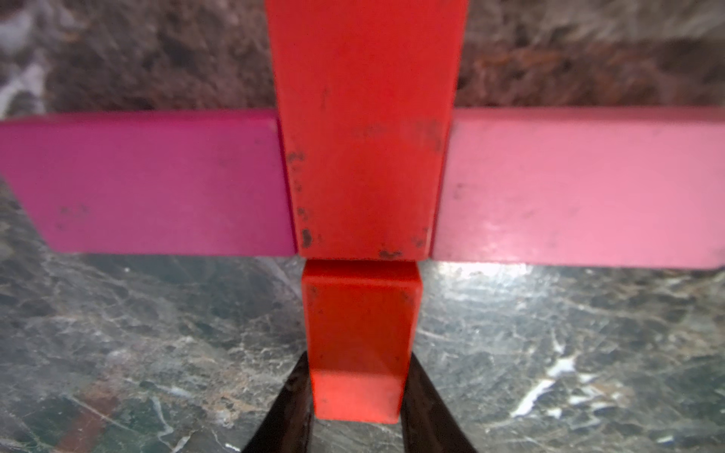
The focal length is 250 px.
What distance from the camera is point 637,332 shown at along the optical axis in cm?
8.3

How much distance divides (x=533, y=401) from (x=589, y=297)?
54 millimetres

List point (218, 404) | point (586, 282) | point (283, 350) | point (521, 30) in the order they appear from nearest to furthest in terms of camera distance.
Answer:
point (521, 30)
point (586, 282)
point (283, 350)
point (218, 404)

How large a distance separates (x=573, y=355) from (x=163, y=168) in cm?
13.2

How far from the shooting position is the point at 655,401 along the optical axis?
0.323ft

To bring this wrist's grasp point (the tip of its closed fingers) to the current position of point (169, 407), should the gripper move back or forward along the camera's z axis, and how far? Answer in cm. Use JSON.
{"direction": "forward", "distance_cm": 2.6}

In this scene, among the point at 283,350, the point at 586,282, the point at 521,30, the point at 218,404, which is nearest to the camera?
the point at 521,30

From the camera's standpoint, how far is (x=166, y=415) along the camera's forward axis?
12.5 cm

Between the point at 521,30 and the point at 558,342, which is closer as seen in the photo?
the point at 521,30

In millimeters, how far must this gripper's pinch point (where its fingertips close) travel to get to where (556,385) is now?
78

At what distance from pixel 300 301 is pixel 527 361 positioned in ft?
0.277

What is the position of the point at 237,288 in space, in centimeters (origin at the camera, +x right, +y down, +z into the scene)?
(-3.9, 2.1, 8.3)

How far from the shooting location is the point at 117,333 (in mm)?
98

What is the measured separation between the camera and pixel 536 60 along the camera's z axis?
5.1 centimetres

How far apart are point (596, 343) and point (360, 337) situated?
84 mm

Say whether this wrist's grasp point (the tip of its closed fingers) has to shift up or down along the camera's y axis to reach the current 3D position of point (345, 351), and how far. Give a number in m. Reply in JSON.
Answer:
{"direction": "up", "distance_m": 0.017}

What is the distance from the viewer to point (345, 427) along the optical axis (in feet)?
0.394

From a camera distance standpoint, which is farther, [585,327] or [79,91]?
[585,327]

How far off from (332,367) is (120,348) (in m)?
0.094

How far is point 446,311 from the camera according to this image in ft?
0.272

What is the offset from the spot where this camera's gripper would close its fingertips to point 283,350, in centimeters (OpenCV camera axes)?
(-2.8, -0.4, 0.1)

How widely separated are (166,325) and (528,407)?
0.146m

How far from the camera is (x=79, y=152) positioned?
1.94 inches

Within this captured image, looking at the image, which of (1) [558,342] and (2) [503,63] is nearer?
(2) [503,63]

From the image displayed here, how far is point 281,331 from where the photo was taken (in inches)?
3.61

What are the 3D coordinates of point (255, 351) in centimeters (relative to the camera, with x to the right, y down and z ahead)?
(-3.9, 4.8, 9.8)

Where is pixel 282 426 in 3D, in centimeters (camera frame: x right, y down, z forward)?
(-1.8, 4.7, 6.1)
